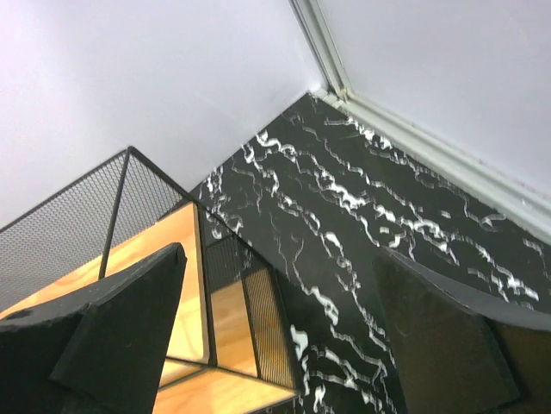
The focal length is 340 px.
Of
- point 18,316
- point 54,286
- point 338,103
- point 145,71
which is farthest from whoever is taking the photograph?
point 338,103

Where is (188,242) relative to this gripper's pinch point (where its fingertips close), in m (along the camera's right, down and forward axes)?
(-0.079, 0.009, 0.150)

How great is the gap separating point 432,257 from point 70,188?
1.177 ft

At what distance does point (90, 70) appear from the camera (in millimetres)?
444

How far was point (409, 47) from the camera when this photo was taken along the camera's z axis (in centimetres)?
38.2

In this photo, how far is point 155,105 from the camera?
0.510m

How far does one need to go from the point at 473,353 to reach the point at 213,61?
0.532 m

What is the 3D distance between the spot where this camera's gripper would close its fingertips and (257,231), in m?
0.346

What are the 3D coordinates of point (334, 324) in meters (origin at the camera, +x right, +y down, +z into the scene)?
(0.061, 0.125, 0.371)

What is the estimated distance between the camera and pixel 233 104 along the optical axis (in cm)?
57.0

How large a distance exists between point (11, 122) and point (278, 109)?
398 mm

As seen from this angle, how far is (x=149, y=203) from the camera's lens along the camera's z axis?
0.588 meters

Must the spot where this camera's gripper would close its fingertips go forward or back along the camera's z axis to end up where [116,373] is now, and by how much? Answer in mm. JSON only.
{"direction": "back", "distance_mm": 59}

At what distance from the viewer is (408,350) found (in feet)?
0.360

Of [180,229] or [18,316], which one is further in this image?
[180,229]

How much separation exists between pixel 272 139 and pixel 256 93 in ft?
0.268

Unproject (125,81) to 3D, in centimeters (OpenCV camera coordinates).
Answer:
(-21.7, -18.2, 47.2)

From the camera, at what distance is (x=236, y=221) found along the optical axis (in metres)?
0.526

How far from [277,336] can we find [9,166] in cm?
43.2

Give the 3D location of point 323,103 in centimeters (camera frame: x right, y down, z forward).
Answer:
(7.6, -18.3, 57.6)

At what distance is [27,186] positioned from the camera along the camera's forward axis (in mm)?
487

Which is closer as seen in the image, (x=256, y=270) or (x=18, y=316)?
(x=18, y=316)

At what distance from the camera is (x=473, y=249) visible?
34.4 centimetres

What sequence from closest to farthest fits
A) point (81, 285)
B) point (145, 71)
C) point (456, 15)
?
1. point (456, 15)
2. point (81, 285)
3. point (145, 71)

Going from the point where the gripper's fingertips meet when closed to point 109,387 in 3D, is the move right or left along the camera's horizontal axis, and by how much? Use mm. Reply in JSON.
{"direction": "left", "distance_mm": 42}

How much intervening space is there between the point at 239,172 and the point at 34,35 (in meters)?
0.324
